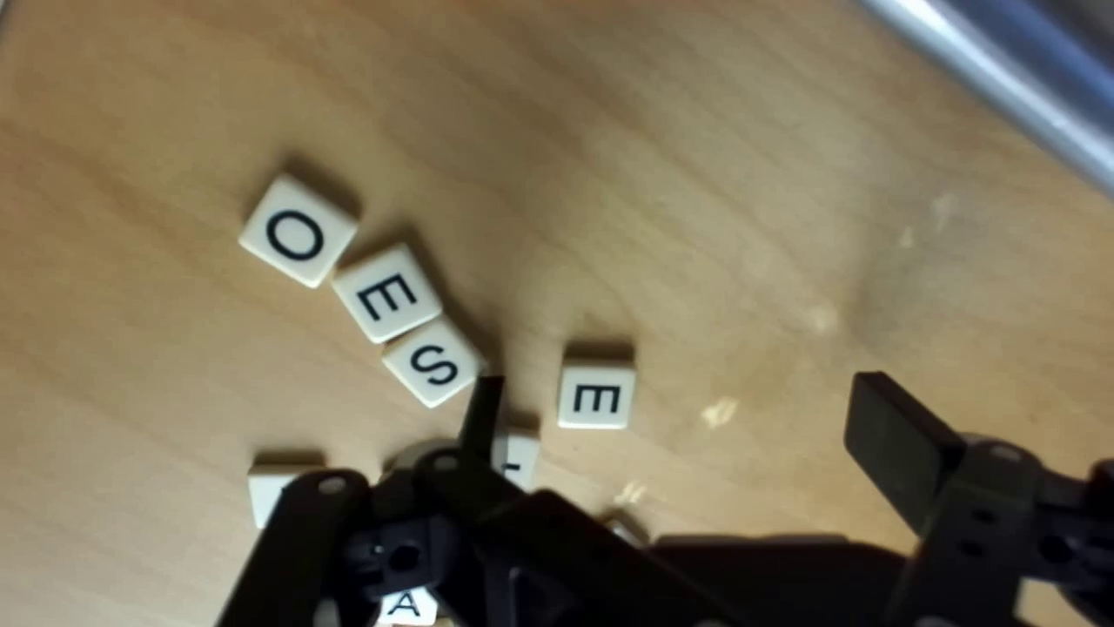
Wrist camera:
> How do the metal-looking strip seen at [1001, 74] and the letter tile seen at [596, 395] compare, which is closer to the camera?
metal-looking strip
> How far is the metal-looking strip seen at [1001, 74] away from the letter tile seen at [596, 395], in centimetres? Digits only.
10.6
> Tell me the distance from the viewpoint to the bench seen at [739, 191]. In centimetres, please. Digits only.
14.2
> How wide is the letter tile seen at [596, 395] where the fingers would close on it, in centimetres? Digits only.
1.9
